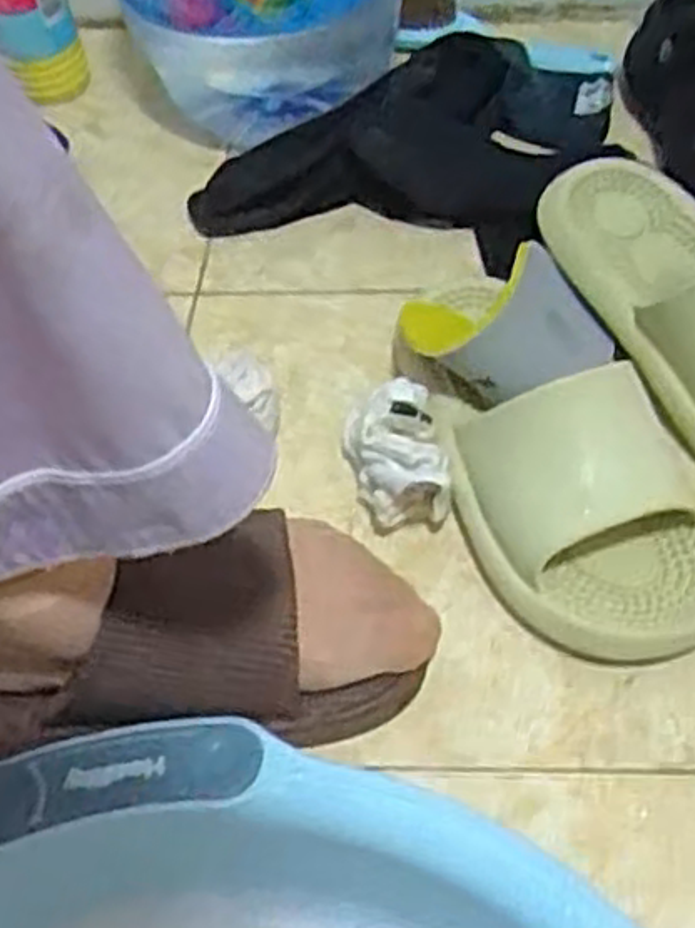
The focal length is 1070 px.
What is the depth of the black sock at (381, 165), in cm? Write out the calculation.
Opposite edges: (187, 210), (610, 76)
Real size ≈ 30.5 cm
Apparent size = √((610 − 187)² + (210 − 76)²) = 444 px
Distance from the camera = focal length × real size ÷ apparent size = 1070 × 30.5 ÷ 444 = 73.5 cm
